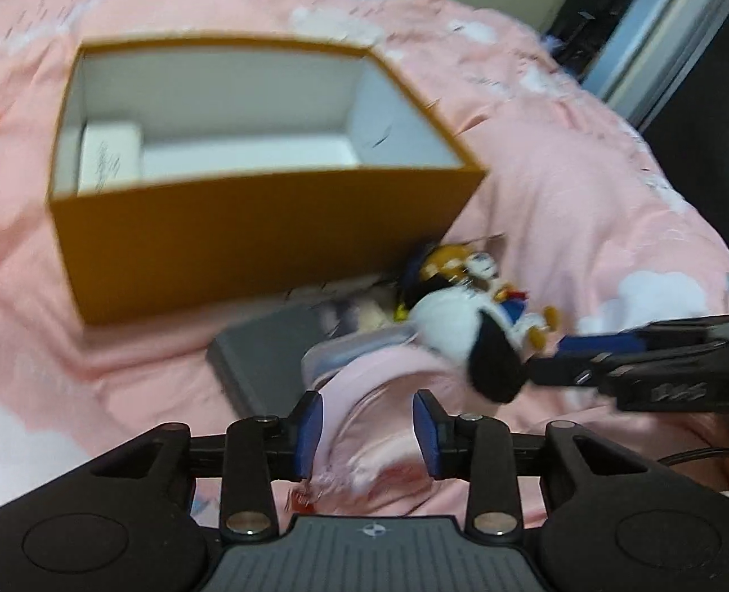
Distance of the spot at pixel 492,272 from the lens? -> It's 0.323 m away.
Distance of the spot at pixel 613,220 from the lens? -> It's 0.347 m away.
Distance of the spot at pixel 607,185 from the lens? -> It's 0.371 m away.
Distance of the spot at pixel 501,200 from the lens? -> It's 0.371 m away.
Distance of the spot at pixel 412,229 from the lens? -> It's 0.322 m away.
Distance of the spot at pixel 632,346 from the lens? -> It's 0.214 m away.
